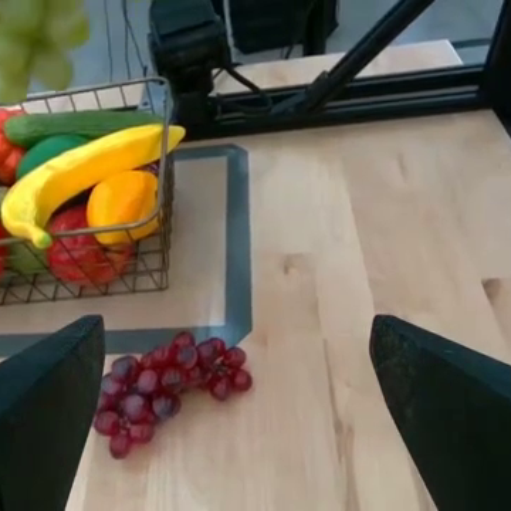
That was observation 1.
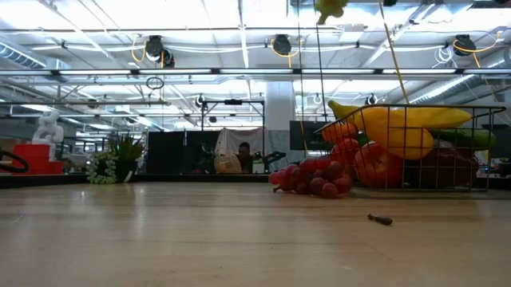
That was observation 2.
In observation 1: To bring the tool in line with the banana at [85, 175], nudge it left.
